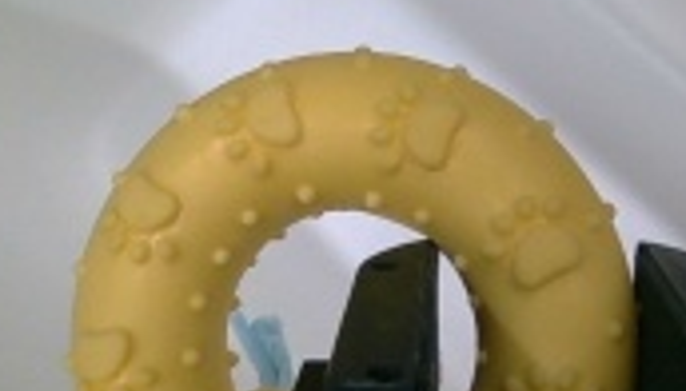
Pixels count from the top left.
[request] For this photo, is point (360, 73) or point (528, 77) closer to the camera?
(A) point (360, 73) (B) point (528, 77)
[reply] (A)
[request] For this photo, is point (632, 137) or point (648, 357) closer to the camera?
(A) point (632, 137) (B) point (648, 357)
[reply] (B)
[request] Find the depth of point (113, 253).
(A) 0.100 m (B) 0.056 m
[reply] (A)
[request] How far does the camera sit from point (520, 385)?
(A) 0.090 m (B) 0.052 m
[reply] (A)
